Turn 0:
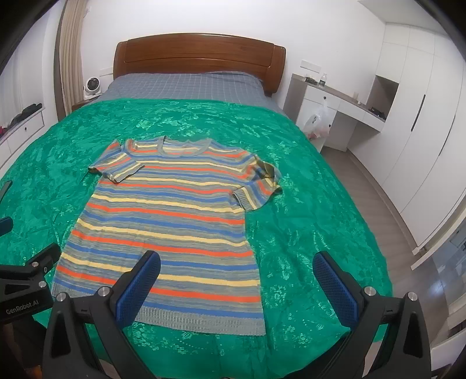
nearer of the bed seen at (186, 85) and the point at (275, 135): point at (275, 135)
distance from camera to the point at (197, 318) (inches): 8
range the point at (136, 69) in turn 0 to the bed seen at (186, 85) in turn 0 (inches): 29
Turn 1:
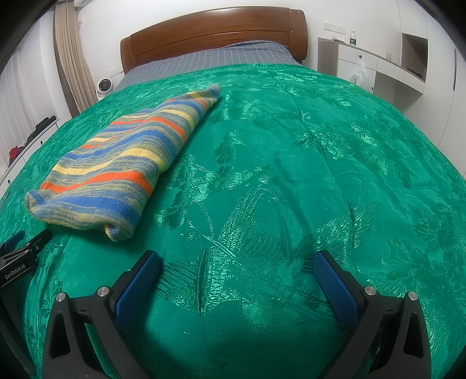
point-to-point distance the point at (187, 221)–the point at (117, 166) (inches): 3
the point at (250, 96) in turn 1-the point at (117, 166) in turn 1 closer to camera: point at (117, 166) in turn 1
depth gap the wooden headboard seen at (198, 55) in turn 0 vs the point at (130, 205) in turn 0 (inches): 37
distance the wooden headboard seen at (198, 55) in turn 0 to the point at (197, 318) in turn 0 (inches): 75
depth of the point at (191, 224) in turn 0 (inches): 13
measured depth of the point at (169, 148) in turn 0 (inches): 20
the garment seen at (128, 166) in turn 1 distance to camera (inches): 4
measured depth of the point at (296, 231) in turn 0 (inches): 14
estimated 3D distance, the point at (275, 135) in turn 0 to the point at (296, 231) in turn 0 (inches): 18
